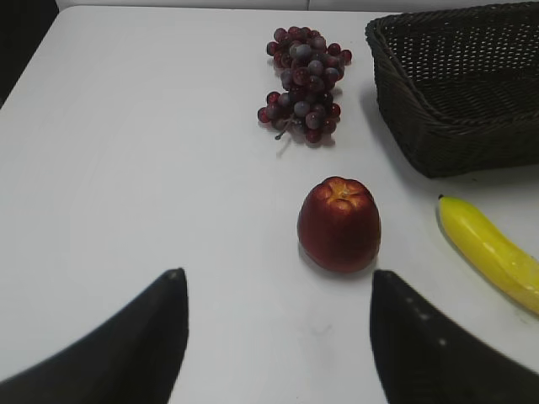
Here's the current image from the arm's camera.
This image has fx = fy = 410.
[request] how far away is the apple from the camera in this shot
[reply] 323 mm
[request] gripper aperture needed for the apple?
[reply] 68 mm
